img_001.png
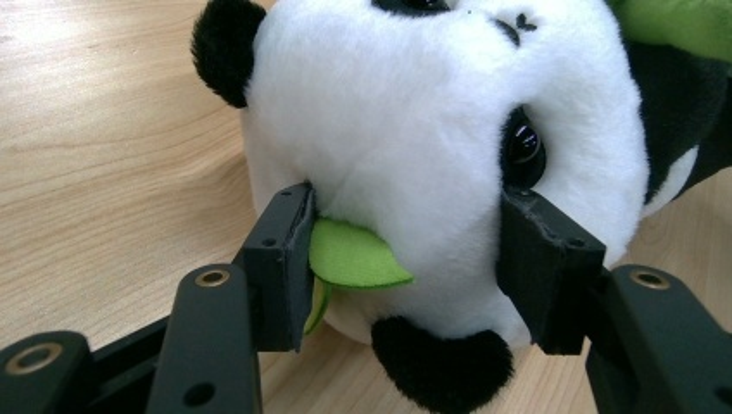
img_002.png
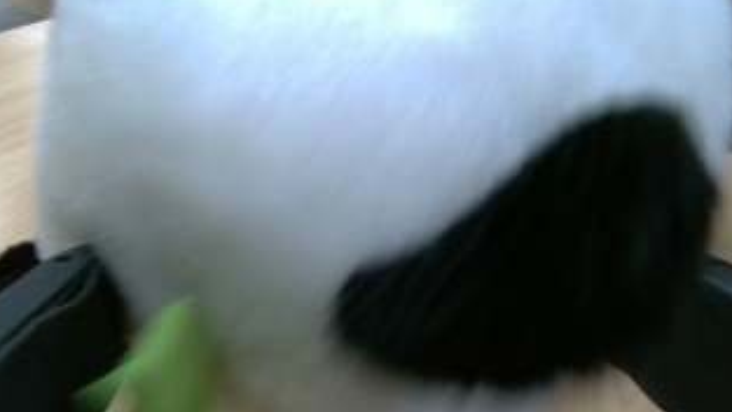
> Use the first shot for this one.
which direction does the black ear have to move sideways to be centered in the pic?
right
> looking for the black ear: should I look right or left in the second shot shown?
right
